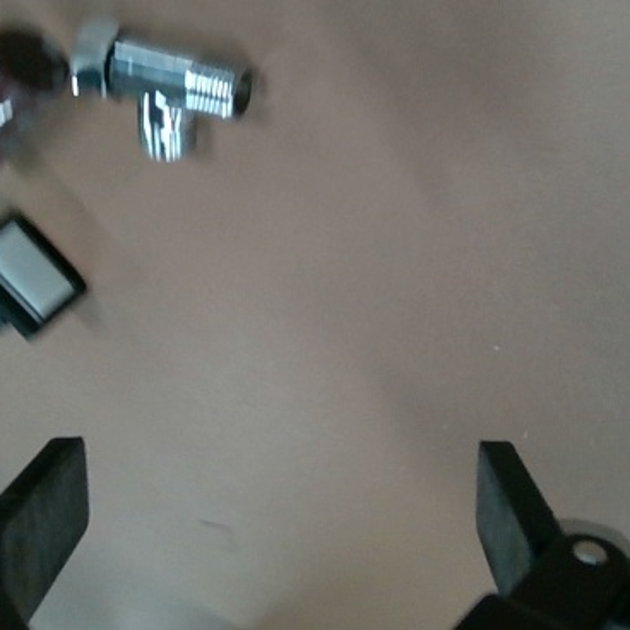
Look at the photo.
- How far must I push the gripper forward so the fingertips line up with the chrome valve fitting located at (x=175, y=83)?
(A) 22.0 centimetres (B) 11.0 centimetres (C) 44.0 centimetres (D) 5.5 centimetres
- (D) 5.5 centimetres
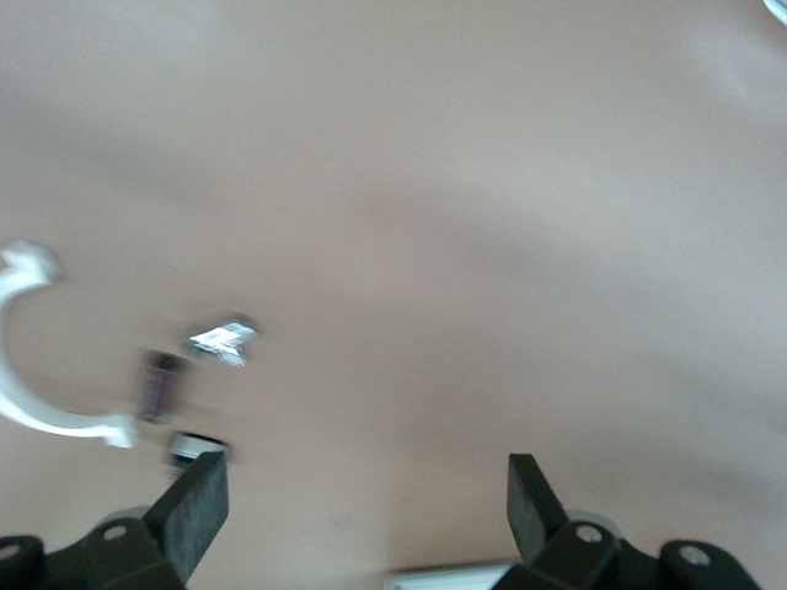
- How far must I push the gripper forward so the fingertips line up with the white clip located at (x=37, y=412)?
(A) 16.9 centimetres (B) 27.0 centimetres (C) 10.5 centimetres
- (B) 27.0 centimetres
